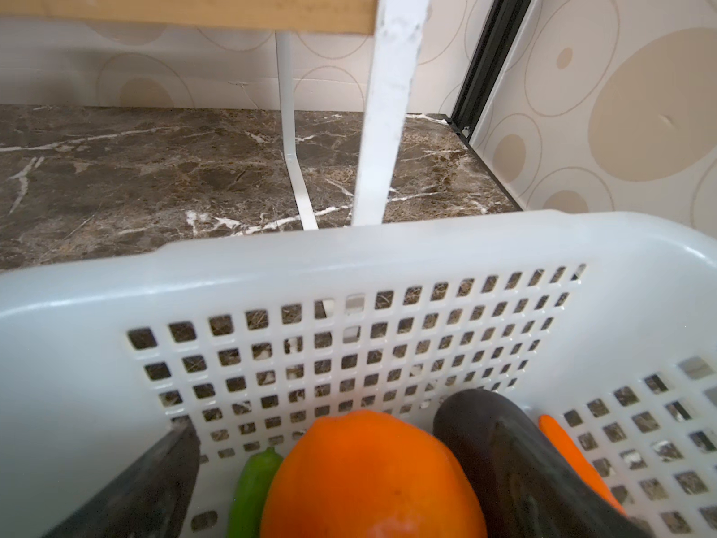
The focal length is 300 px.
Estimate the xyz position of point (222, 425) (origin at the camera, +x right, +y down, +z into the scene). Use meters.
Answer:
(-0.050, 0.053, 0.107)

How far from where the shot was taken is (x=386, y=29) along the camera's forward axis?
6.6 centimetres

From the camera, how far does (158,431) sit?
9.7cm

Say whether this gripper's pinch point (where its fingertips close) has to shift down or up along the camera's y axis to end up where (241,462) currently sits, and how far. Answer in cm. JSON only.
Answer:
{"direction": "down", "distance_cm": 2.6}

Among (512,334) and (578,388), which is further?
(578,388)

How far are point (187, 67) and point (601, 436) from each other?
1.572ft

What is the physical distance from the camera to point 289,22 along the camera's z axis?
63mm

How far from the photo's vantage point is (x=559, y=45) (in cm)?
33.3

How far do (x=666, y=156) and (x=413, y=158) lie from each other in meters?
0.210

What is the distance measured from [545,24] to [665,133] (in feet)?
0.599

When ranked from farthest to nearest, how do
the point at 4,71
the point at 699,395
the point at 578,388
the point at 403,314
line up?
1. the point at 4,71
2. the point at 578,388
3. the point at 699,395
4. the point at 403,314

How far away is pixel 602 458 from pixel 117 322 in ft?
0.703

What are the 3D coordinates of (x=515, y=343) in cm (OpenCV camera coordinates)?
(6.8, 3.1, 13.5)

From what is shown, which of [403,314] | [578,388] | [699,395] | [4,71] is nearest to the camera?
[403,314]

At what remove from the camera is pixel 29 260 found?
189 millimetres

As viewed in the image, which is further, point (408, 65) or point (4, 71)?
point (4, 71)

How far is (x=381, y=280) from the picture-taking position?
0.093 meters

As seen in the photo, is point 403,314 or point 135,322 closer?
point 135,322

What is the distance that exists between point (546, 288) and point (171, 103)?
44.1cm

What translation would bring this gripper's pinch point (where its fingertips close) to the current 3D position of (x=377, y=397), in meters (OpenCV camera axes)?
(0.013, 0.001, 0.033)

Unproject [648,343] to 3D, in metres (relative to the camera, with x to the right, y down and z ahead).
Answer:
(0.127, 0.031, 0.138)

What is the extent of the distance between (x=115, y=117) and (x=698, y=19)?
0.509 meters

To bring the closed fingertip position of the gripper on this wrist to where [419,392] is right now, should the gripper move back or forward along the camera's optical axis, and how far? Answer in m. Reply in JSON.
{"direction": "forward", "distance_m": 0.041}

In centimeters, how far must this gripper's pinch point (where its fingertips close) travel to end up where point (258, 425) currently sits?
3.9

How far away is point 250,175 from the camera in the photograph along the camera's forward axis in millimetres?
277

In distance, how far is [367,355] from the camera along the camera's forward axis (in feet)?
0.361

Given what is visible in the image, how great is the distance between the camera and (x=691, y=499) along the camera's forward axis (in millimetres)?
129
